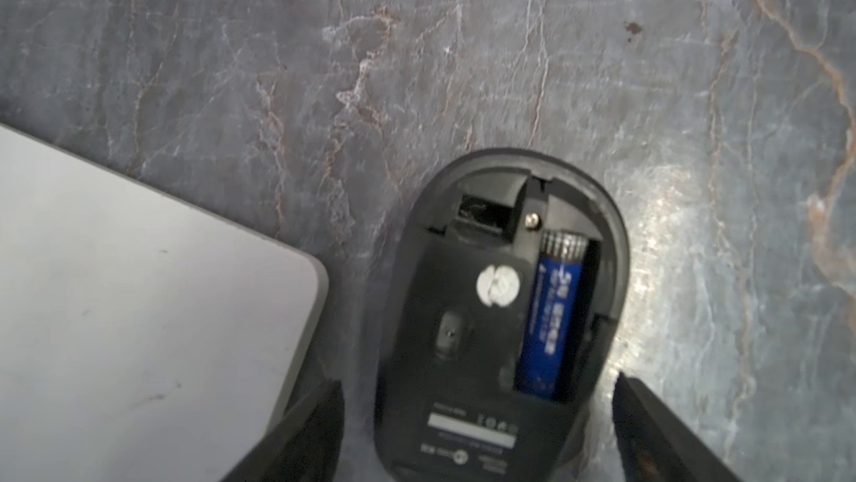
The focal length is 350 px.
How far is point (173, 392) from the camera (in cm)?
10.8
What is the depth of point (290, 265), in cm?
11.0
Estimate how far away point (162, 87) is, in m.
0.134
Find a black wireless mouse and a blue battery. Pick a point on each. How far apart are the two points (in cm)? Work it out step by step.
Black wireless mouse: pixel (506, 295), depth ~ 9.2 cm
Blue battery: pixel (561, 246), depth ~ 9.3 cm
Gap in the image plane ~ 1.9 cm
Depth gap = 9.3 - 9.2 = 0.1 cm
Total distance = sqrt(gap in the image plane**2 + depth gap**2) = sqrt(1.9**2 + 0.1**2) = 1.9 cm
